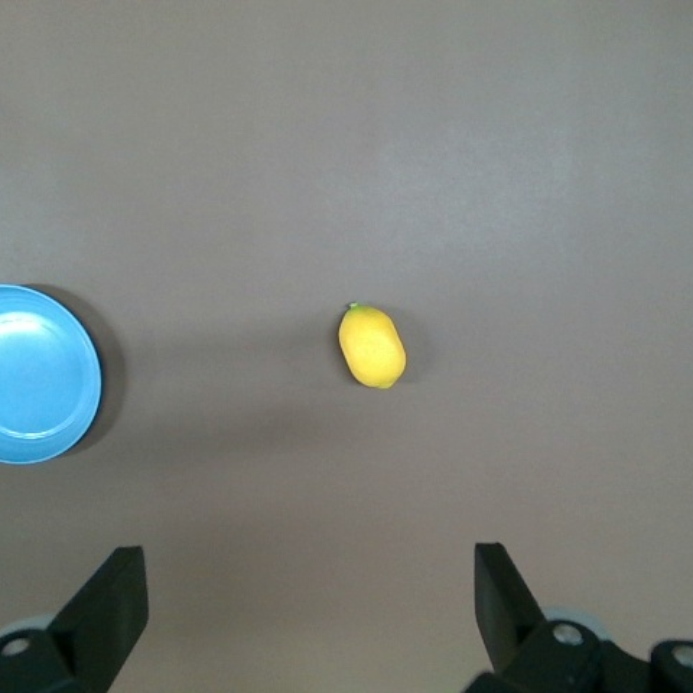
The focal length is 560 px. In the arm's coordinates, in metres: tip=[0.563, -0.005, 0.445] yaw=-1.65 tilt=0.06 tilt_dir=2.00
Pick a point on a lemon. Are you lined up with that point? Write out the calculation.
Lemon: pixel (371, 347)
Spot straight below the gripper: (355, 350)
Offset right in the image ≈ 0.017 m
Offset up in the image ≈ 0.004 m
Image right, in the arm's axes = (cos(yaw), sin(yaw)) = (cos(-1.65), sin(-1.65)) = (-0.079, -0.997)
Image up, in the arm's axes = (-sin(yaw), cos(yaw)) = (0.997, -0.079)
Move = offset right × image right + offset up × image up = 0.017 × (-0.079, -0.997) + 0.004 × (0.997, -0.079) = (0.003, -0.017) m
New position = tip + move = (0.563, -0.005) + (0.003, -0.017) = (0.566, -0.022) m
Length of the move = √(0.003² + (-0.017)²) = 0.017 m
Lined up (within 0.02 m)? 0.017 < 0.02, so yes
